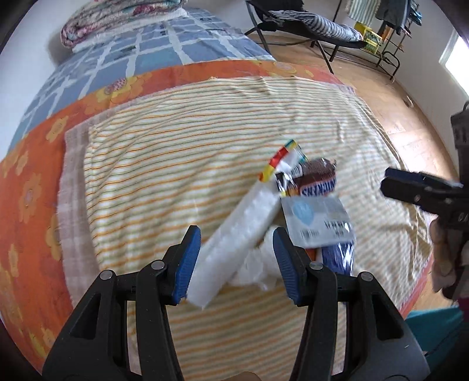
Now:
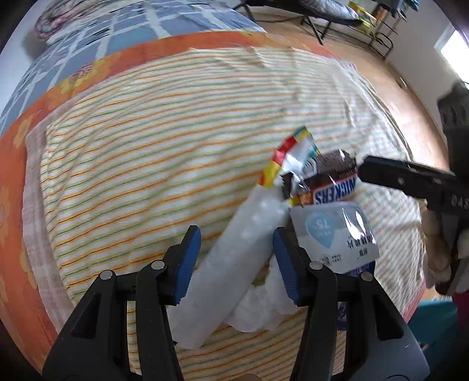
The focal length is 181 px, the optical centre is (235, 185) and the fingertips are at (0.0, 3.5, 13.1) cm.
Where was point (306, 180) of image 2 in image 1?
[294, 179]
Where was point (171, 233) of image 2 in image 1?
[194, 212]
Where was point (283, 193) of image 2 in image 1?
[277, 187]
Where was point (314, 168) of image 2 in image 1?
[300, 170]
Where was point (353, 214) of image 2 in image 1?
[332, 206]
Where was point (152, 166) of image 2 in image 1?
[183, 165]
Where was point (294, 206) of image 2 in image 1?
[284, 196]
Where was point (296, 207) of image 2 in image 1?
[286, 197]
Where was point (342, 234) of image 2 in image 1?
[321, 216]
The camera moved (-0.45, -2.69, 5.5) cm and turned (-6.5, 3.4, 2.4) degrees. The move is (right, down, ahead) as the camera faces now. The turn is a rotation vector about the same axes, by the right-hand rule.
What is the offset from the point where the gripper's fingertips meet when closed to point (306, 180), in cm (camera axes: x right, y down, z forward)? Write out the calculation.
Same point in image 1: (294, 179)
Lens distortion: small
Corrected for the turn = (294, 179) rotated by (6.5, -3.4, -2.4) degrees = (282, 156)
Shift in x = 282 − 306 = -24 px
Pixels from centre = 282 − 235 = 47 px
Depth = (focal length × move right − pixels from centre × move ahead) / shift = (181 × (-0.45) − 47 × 5.5) / (-24) = (-81.45 − 258.5) / (-24) = -339.95 / (-24) = 14.2 cm
Right of the camera ≈ 5.9 cm
Down from the camera ≈ -0.4 cm
From the fingertips = (right, down, depth) − fingertips = (5.9, -0.4, 14.2) − (0.0, 3.5, 13.1) = (5.9, -3.9, 1.1) cm
Would closing now pinch that exact spot? no
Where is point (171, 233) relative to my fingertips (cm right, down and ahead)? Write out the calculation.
Same point in image 1: (194, 212)
Lens distortion: too large to triangulate
Estimated depth ≈ 12.3 cm
Right of the camera ≈ -4.6 cm
Down from the camera ≈ 3.5 cm
From the fingertips = (right, down, depth) − fingertips = (-4.6, 3.5, 12.3) − (0.0, 3.5, 13.1) = (-4.6, 0.0, -0.8) cm
Would closing now pinch that exact spot? maybe
